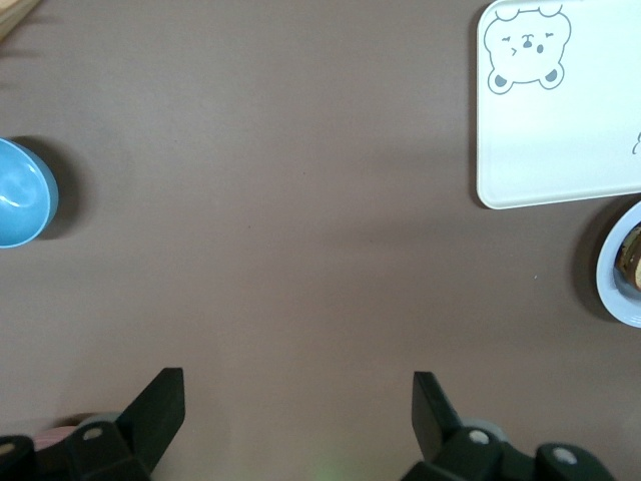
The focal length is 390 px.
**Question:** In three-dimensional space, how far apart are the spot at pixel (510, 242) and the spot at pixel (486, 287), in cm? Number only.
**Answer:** 7.6

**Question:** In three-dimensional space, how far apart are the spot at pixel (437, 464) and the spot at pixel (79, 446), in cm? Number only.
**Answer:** 9.0

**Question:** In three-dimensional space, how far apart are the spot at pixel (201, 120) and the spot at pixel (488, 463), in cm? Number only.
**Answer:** 49.8

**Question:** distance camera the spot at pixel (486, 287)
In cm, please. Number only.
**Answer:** 59.0

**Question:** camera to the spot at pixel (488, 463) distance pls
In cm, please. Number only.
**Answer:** 9.4

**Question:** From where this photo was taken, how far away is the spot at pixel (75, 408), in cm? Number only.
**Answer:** 59.2

